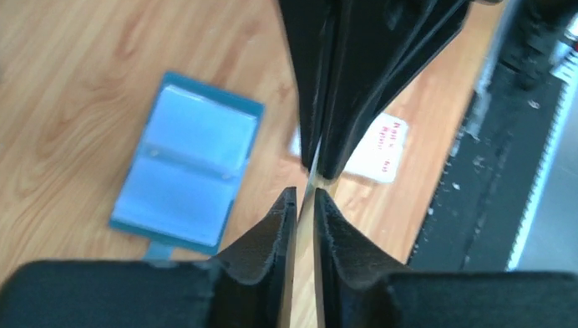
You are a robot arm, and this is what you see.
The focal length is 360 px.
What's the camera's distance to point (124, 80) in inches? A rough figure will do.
14 inches.
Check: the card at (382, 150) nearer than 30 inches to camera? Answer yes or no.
Yes
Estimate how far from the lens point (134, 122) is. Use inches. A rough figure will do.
The camera is 14 inches from point (134, 122).
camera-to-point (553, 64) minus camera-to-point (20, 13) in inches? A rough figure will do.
Point (553, 64) sits 4 inches further back.
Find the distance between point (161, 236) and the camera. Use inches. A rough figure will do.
I'd estimate 13 inches.
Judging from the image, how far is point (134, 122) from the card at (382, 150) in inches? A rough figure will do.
Around 10 inches, point to point.
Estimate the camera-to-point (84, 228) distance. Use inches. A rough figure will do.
13 inches.
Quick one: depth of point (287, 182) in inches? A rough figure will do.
Roughly 15 inches from the viewpoint.
